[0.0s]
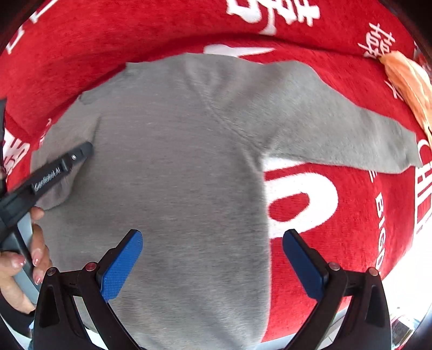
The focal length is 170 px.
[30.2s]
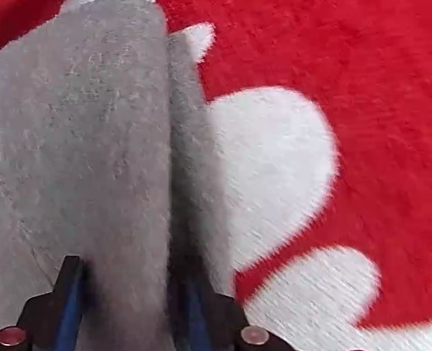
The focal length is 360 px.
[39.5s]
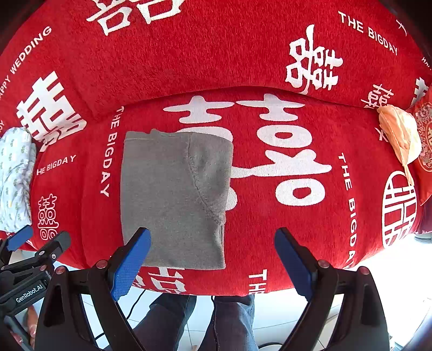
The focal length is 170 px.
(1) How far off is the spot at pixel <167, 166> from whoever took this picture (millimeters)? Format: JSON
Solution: {"value_mm": 266}
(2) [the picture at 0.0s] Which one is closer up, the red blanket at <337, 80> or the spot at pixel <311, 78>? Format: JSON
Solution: {"value": "spot at pixel <311, 78>"}
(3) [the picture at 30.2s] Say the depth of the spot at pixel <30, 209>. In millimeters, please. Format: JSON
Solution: {"value_mm": 145}
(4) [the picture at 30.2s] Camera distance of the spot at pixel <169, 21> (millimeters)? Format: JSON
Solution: {"value_mm": 152}
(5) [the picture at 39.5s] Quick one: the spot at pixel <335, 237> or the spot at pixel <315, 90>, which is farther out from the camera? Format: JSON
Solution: {"value": "spot at pixel <315, 90>"}
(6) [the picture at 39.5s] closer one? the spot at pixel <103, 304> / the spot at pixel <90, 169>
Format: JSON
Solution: {"value": "spot at pixel <103, 304>"}
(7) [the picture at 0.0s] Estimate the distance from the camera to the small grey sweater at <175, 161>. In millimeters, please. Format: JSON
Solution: {"value_mm": 168}
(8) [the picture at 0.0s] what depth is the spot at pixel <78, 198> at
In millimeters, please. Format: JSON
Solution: {"value_mm": 175}
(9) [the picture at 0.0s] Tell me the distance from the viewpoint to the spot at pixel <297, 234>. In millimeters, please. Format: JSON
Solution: {"value_mm": 91}
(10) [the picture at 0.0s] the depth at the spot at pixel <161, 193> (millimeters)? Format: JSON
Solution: {"value_mm": 162}
